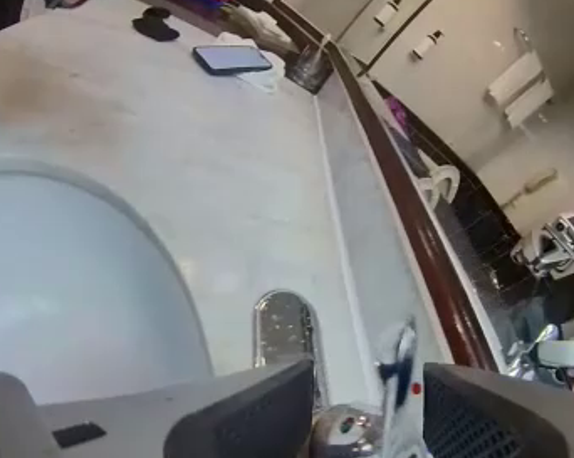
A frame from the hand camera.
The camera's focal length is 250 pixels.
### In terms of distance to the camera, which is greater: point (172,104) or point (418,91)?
point (418,91)

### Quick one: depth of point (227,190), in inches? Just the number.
12

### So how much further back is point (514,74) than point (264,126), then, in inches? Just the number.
17

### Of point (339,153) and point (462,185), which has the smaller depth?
point (339,153)

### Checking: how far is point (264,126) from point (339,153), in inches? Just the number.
6

